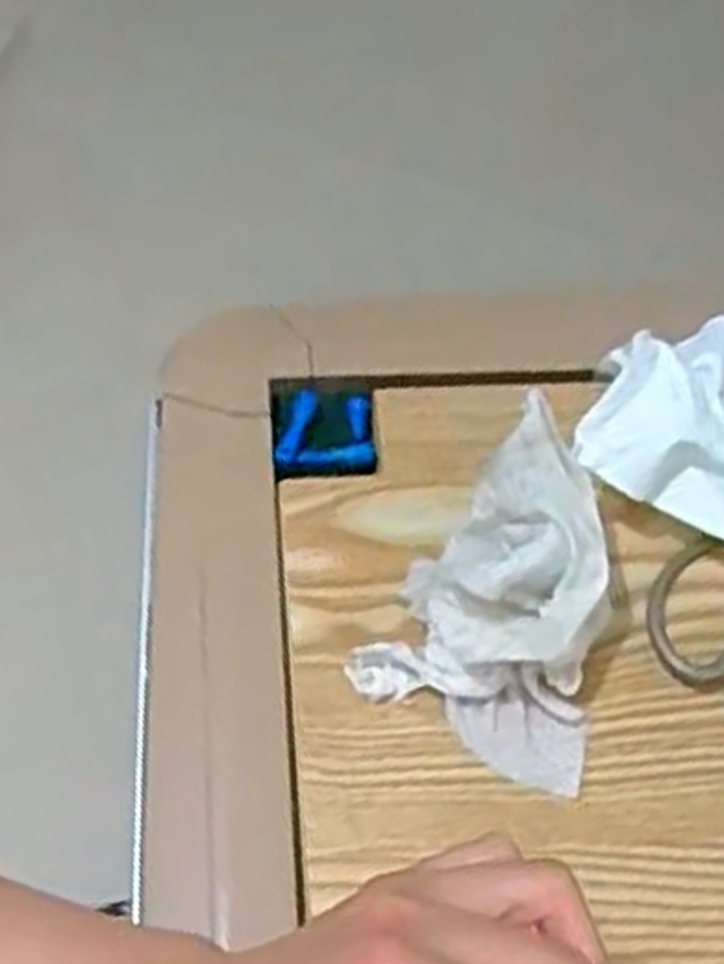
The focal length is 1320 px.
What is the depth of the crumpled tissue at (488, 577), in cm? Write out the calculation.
Edges: (551, 409), (357, 694)
True span ≈ 12.5 cm
Apparent span = sqrt((551 - 357)^2 + (694 - 409)^2) = 345 px
Distance from the camera = focal length * true span / apparent span = 1320 * 12.5 / 345 = 47.8 cm
